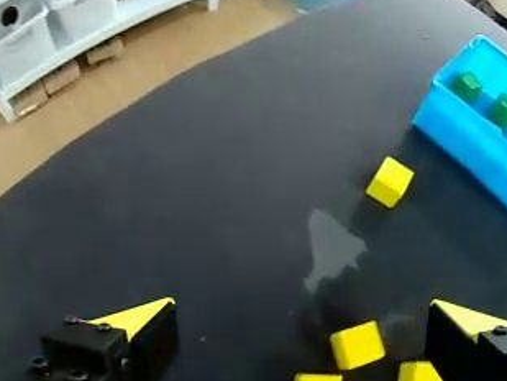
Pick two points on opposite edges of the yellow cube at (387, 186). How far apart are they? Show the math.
True span: about 4.1 cm
Opposite edges: (378, 201), (401, 165)
Apparent span = sqrt((401 - 378)^2 + (201 - 165)^2) = 43 px
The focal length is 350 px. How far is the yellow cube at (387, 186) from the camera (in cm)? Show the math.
Distance from the camera = focal length * true span / apparent span = 350 * 4.1 / 43 = 33.4 cm
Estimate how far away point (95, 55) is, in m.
1.242
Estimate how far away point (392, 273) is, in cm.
29.8
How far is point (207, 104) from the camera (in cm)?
35.5
